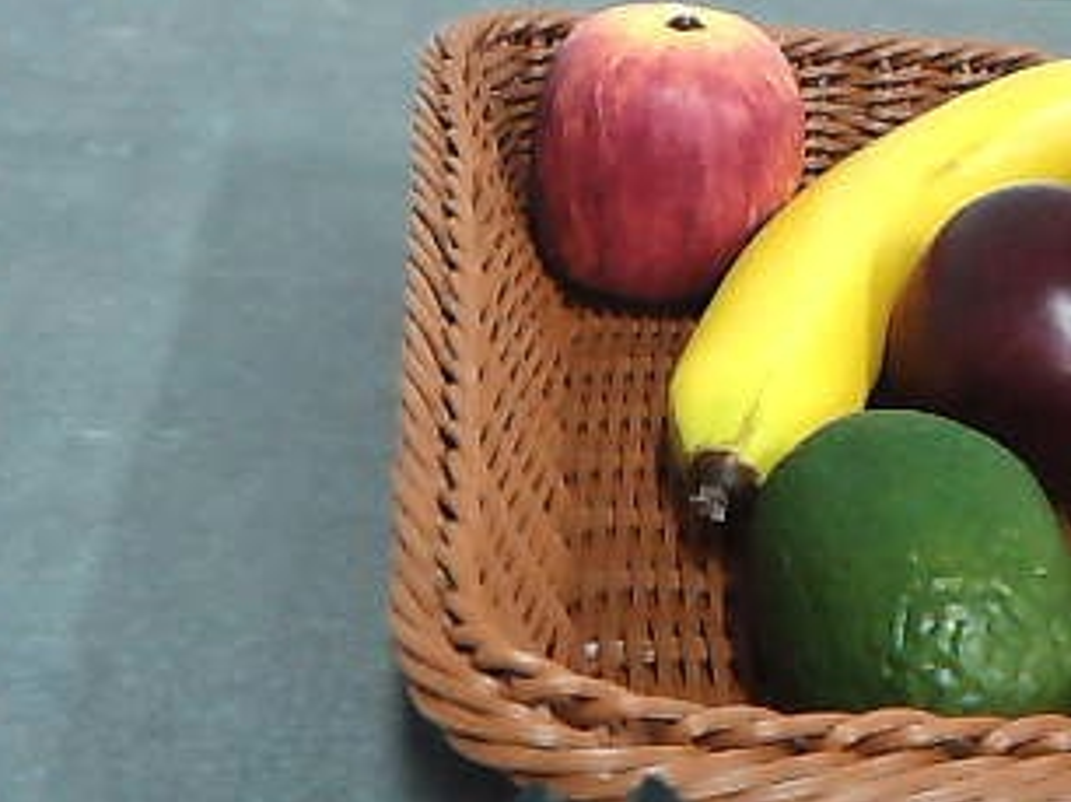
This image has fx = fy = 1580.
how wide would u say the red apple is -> approximately 0.067 m
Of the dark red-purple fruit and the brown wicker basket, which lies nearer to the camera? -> the brown wicker basket
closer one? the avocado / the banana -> the avocado
